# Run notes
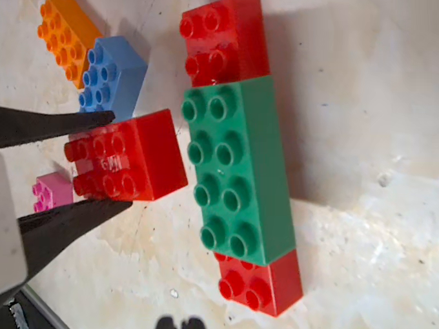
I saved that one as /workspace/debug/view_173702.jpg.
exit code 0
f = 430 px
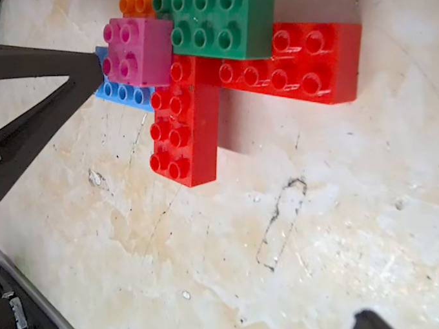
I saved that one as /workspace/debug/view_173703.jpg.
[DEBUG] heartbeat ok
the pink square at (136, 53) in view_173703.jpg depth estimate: 21.6 centimeters.
